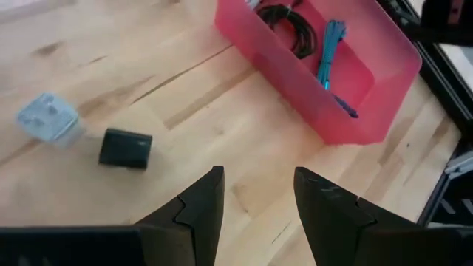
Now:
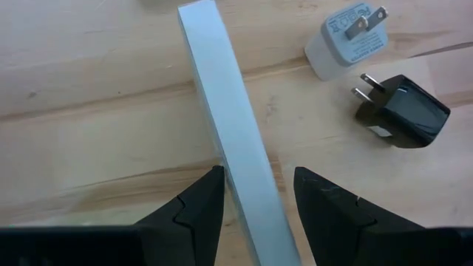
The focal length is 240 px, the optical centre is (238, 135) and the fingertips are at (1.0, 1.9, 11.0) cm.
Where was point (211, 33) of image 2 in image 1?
out of view
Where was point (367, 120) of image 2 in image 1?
[104, 165]
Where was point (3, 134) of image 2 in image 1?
out of view
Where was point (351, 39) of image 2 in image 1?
[44, 123]
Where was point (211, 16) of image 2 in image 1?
out of view
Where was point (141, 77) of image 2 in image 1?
out of view
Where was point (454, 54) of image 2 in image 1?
[163, 90]
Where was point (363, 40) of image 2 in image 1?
[55, 120]
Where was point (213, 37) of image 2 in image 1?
out of view
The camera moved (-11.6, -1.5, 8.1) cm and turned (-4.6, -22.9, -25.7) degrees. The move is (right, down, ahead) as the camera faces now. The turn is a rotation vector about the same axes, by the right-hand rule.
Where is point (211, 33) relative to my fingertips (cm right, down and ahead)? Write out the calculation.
In image 1: out of view, so can't triangulate
Depth ≈ 9.0 cm
Right of the camera = (x - centre x) * depth / focal length = (211 - 238) * 9.0 / 240 = -1.0 cm
Down from the camera = (y - centre y) * depth / focal length = (33 - 135) * 9.0 / 240 = -3.8 cm
From the fingertips = (right, down, depth) - fingertips = (-1.0, -3.8, 9.0) - (1.0, 1.9, 11.0) = (-2.0, -5.7, -2.0) cm
Between the fingers? no
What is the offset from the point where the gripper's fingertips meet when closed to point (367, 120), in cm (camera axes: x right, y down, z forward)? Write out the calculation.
In image 1: (104, 165)
Lens distortion: small
With the camera's turn undone = (104, 165) rotated by (4.6, 22.9, 25.7) degrees = (213, 110)
Parallax in x = 213 - 367 = -154 px
Pixels from centre = 213 - 238 = -25 px
Depth = (focal length * move right - pixels from centre * move ahead) / parallax = (240 * (-11.6) - (-25) * 8.1) / (-154) = (-2784 - (-202.5)) / (-154) = -2581.5 / (-154) = 16.8 cm
Right of the camera = (x - centre x) * depth / focal length = (367 - 238) * 16.8 / 240 = 9.0 cm
Down from the camera = (y - centre y) * depth / focal length = (120 - 135) * 16.8 / 240 = -1.1 cm
From the fingertips = (right, down, depth) - fingertips = (9.0, -1.1, 16.8) - (1.0, 1.9, 11.0) = (8.0, -3.0, 5.8) cm
Between the fingers? no
